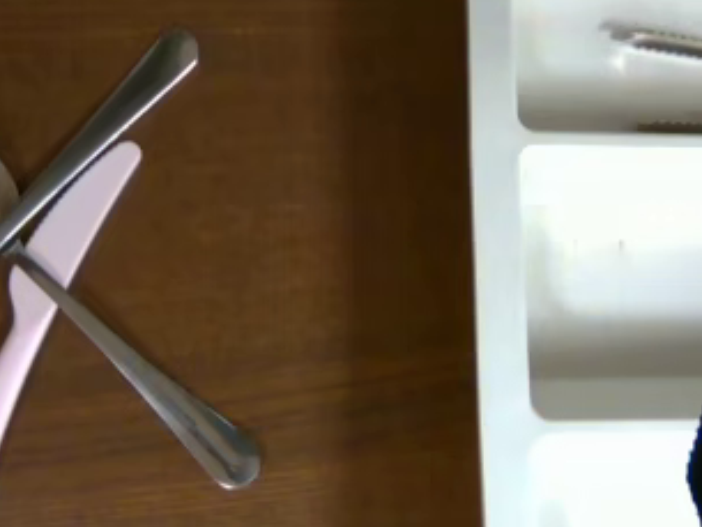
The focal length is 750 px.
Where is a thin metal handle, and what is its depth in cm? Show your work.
Pixel: (217, 443)
Opposite edges: (23, 250), (252, 479)
Size in the image = √((252 − 23)² + (479 − 250)²) = 324 px
Actual size ≈ 12.4 cm
Distance from the camera = focal length × actual size ÷ size in the image = 750 × 12.4 ÷ 324 = 28.7 cm
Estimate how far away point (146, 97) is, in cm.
30.9
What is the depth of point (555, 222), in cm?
31.7
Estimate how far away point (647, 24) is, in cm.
34.4
